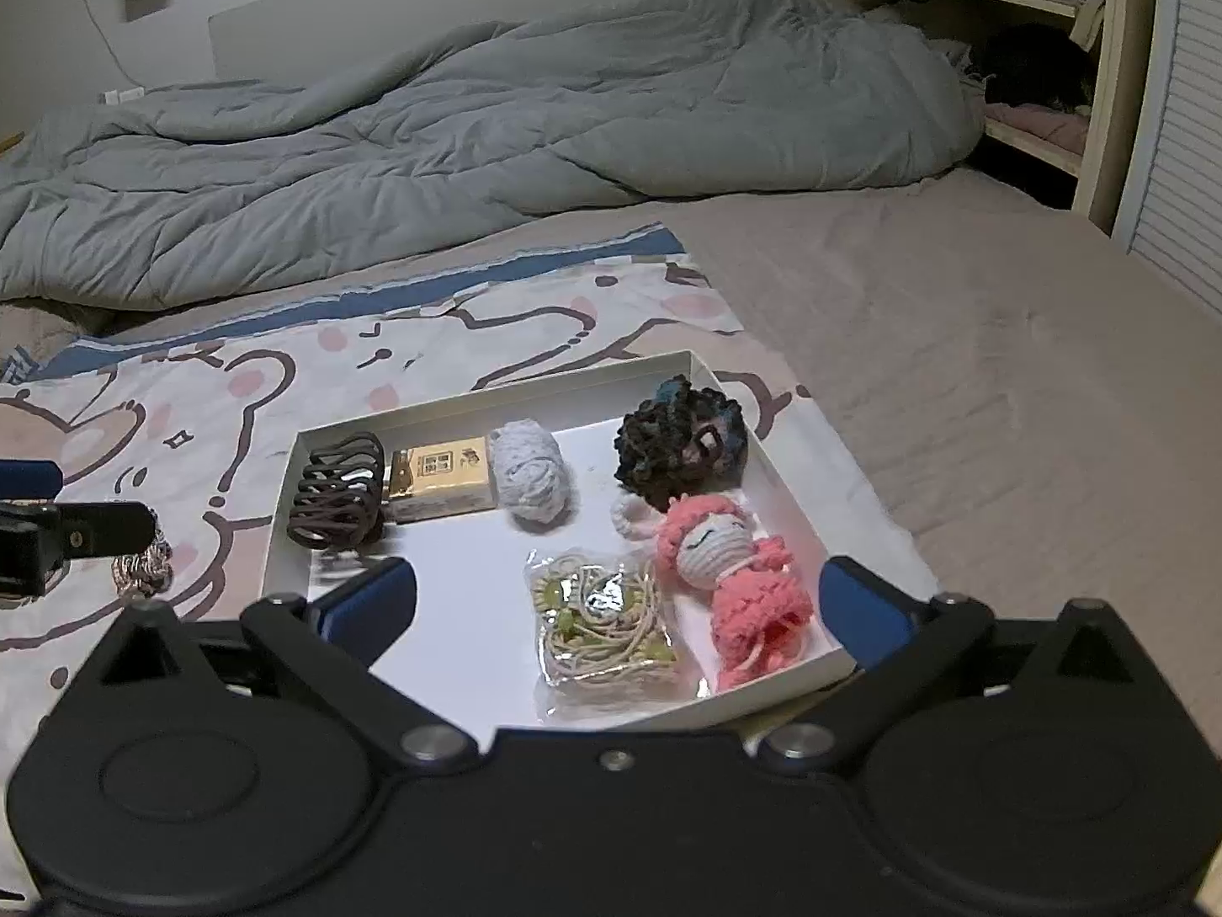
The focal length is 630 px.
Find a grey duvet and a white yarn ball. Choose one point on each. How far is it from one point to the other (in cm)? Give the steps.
Grey duvet: at (199, 193), depth ≈ 75.6 cm
White yarn ball: at (532, 477), depth ≈ 39.5 cm
Difference in the image plane ≈ 69.6 cm
Depth difference = 75.6 − 39.5 = 36.1 cm
Distance = √(difference in the image plane² + depth difference²) = √(69.6² + 36.1²) = 78.4 cm
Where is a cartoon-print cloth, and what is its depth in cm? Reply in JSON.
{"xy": [190, 428], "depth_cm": 50.5}
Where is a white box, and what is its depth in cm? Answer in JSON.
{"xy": [466, 660], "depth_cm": 33.4}
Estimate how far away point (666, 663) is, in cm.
30.6
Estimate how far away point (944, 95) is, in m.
0.896
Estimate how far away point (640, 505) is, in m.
0.420
